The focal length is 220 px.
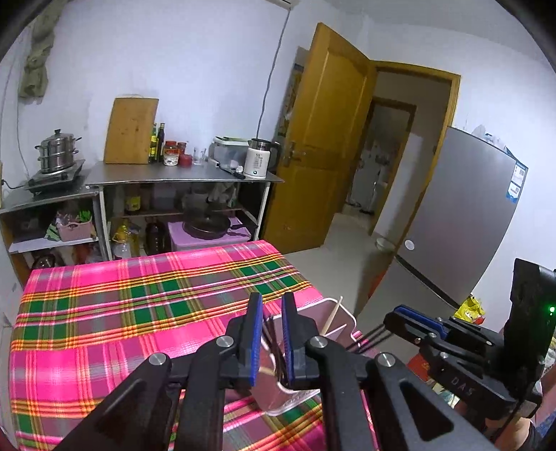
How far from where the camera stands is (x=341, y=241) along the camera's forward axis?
2.606m

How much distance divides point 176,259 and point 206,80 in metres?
1.334

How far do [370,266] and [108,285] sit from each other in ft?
7.620

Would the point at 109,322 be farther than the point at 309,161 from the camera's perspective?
No

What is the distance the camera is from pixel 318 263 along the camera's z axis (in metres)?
2.030

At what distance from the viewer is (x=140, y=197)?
1.247m

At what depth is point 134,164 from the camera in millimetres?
1144

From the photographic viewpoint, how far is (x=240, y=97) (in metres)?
1.436

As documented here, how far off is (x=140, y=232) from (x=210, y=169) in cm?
70.8

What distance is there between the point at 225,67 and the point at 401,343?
2.196 meters

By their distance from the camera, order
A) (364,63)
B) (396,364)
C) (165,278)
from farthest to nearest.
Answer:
(364,63) > (165,278) > (396,364)

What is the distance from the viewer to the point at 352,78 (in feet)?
4.725

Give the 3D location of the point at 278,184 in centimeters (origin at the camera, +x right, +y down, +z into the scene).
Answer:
(0.5, -29.7, 156.5)

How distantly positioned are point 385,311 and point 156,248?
1.628 meters

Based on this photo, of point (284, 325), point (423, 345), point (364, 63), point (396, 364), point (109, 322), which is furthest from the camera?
point (364, 63)

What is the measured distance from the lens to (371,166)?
3.650 metres

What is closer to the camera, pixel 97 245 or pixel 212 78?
pixel 97 245

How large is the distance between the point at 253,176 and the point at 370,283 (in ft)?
4.818

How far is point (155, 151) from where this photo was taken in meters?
1.236

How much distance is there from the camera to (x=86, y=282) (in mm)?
355

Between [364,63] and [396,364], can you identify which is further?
[364,63]

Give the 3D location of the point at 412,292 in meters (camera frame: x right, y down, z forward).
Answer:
(0.739, 0.350, 0.996)

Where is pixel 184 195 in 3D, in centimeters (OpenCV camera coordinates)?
(-66.1, -22.2, 145.2)
